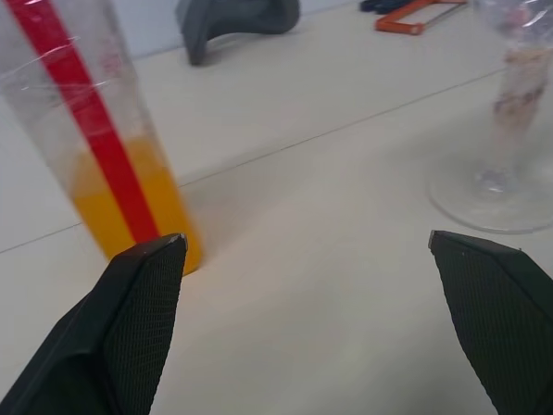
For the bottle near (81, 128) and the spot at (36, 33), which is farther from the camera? the bottle near (81, 128)
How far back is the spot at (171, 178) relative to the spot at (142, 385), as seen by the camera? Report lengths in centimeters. 10.6 centimetres
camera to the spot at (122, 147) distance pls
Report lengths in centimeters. 15.5 centimetres
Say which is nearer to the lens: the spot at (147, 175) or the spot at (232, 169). the spot at (147, 175)
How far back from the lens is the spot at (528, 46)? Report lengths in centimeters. 16.0 centimetres
